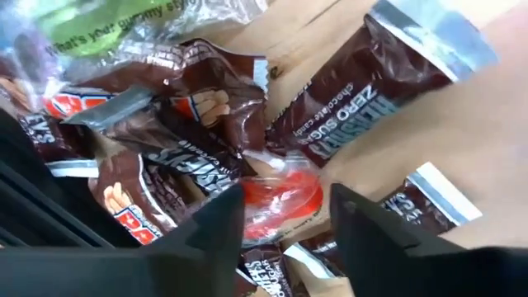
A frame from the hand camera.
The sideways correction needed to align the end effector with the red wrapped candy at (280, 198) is 0.004 metres to the left.
